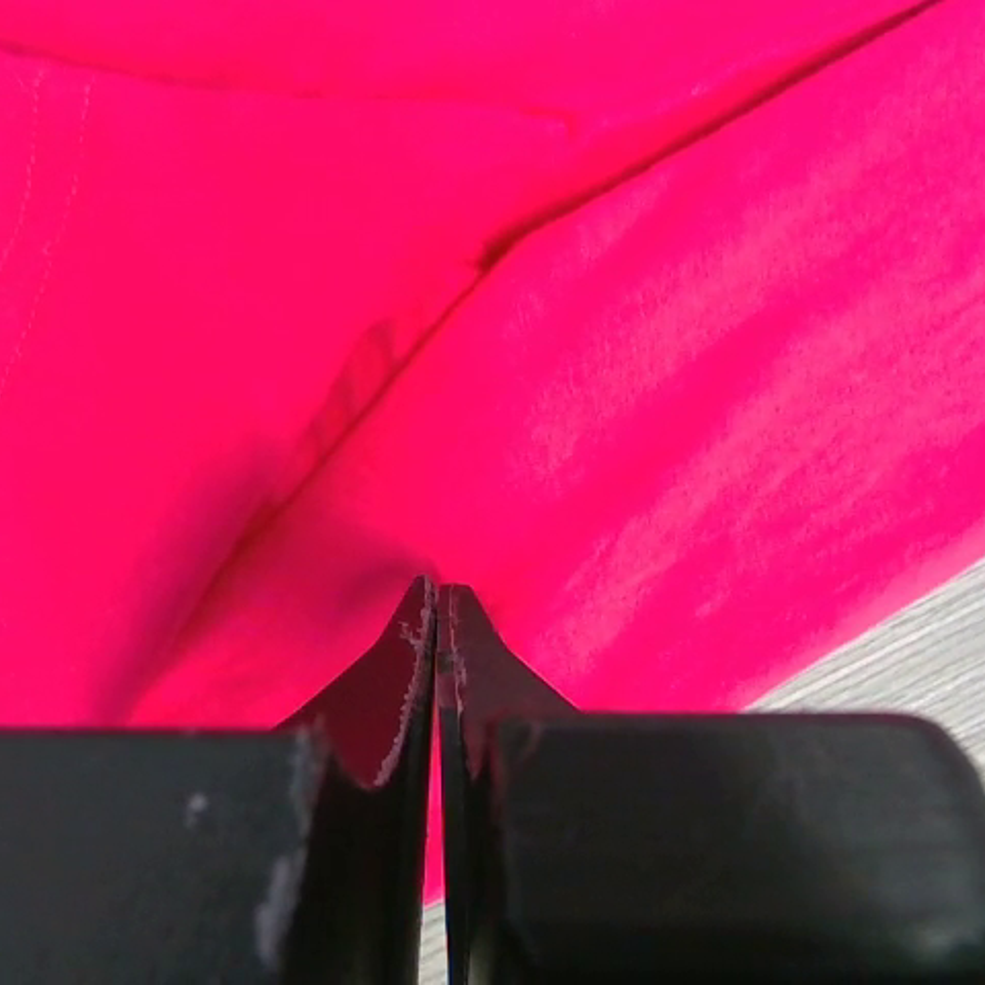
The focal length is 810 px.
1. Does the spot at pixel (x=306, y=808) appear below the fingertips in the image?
Yes
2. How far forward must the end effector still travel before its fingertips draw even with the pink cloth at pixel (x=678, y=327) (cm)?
3.9 centimetres
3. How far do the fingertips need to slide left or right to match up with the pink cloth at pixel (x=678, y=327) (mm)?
Right: 45 millimetres
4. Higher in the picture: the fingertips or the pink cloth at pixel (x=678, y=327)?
The pink cloth at pixel (x=678, y=327)
